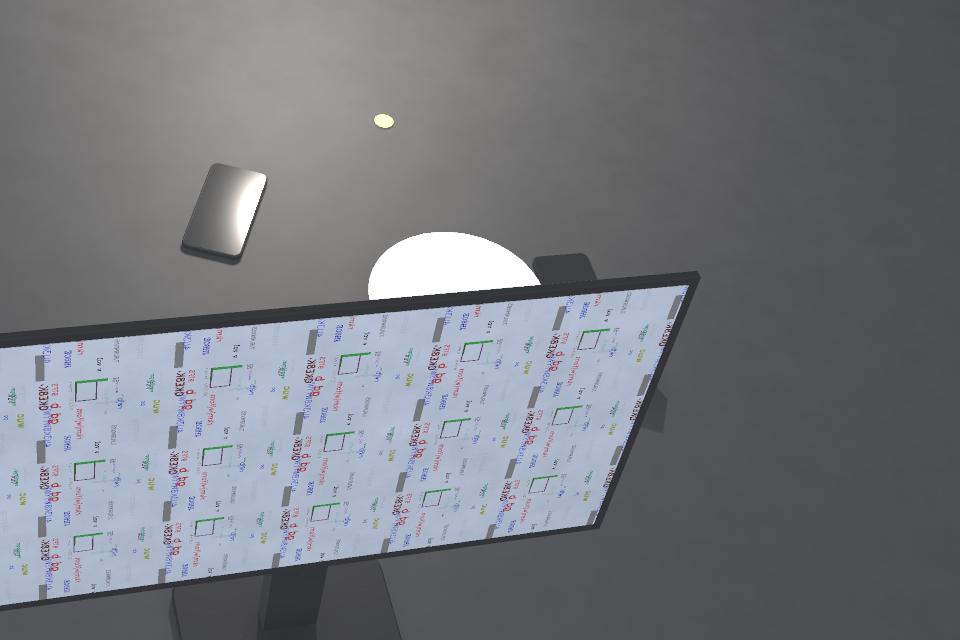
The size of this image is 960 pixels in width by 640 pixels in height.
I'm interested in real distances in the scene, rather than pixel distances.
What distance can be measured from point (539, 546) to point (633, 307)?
48.2 cm

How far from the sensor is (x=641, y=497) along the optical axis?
1945 mm

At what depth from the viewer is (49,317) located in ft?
6.440

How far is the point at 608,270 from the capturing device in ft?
7.134

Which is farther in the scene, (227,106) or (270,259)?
(227,106)

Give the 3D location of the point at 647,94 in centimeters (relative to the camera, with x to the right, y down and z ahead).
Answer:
(23.5, -31.6, 241.9)

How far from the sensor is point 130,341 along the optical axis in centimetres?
132.7

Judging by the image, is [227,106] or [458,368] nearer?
[458,368]

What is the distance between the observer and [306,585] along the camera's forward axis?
1.690 metres

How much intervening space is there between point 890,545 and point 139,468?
36.19 inches

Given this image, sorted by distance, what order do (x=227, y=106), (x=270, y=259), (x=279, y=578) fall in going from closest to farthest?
1. (x=279, y=578)
2. (x=270, y=259)
3. (x=227, y=106)

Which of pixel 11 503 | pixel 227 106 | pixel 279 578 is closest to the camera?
pixel 11 503

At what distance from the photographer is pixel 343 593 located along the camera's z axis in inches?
70.05

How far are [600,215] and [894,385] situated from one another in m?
0.430

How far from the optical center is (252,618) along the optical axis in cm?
174.1

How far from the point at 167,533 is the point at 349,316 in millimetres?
306

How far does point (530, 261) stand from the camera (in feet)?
7.088

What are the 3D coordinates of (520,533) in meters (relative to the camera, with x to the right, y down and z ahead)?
(0.040, 0.211, 1.706)

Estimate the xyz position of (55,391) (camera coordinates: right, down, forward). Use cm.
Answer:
(-33.2, 5.6, 134.8)

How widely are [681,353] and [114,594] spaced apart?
0.804 metres

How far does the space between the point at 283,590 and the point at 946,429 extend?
87.4 cm

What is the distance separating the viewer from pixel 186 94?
2249mm

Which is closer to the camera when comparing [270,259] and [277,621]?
[277,621]
